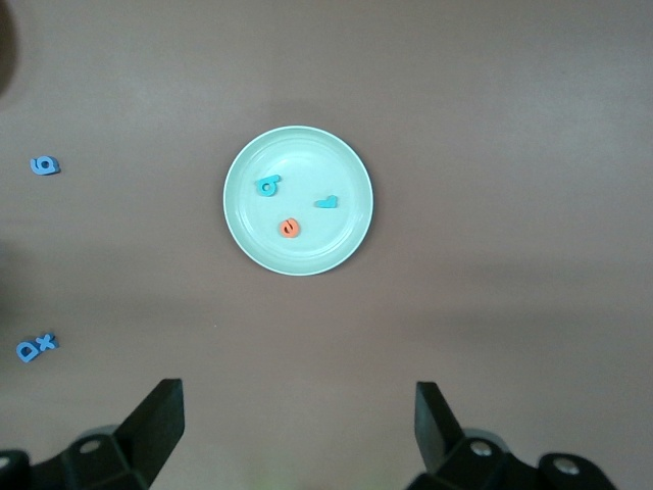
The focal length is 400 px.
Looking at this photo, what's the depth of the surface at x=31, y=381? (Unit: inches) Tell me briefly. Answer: 24.4 inches, roughly.
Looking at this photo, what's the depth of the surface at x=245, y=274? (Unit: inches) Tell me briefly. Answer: 22.5 inches, roughly.
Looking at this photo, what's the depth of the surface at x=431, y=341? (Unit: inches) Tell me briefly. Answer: 22.8 inches, roughly.
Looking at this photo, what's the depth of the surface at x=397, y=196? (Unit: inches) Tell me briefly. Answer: 21.3 inches, roughly.
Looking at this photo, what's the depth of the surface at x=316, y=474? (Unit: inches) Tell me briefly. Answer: 24.8 inches, roughly.
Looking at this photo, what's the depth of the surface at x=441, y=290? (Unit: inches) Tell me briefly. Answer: 22.2 inches, roughly.
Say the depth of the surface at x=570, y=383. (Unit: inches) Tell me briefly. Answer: Approximately 22.9 inches.
